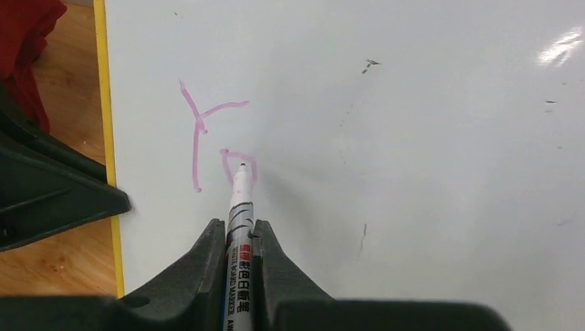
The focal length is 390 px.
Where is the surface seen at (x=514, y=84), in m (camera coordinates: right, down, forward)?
(0.089, -0.033, 0.167)

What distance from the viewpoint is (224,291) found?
11.1cm

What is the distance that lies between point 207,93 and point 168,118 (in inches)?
1.13

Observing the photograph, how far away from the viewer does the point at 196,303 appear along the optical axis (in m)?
0.07

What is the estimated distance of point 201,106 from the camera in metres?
0.20

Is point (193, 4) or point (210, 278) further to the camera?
point (193, 4)

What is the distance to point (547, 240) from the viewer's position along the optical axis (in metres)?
0.19

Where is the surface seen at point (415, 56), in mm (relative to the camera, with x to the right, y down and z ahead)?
(51, -46, 171)

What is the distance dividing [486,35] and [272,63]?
89mm

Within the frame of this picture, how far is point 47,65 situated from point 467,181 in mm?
475

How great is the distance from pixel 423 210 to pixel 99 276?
0.29 m

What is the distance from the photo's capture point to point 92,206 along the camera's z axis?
0.23 metres

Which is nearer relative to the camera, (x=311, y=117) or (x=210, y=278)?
(x=210, y=278)

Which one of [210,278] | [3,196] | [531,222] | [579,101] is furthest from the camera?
[3,196]

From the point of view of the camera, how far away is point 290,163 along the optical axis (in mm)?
203

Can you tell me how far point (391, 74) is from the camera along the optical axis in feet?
0.58

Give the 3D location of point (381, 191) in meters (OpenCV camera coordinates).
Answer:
(0.044, 0.013, 0.198)

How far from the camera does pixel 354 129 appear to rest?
18.9 centimetres

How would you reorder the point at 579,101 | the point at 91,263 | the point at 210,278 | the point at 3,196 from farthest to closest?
the point at 91,263, the point at 3,196, the point at 579,101, the point at 210,278

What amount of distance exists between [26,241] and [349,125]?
0.20m

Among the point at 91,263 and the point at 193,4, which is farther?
the point at 91,263

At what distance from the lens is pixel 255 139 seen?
0.20m

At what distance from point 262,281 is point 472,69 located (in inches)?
5.16
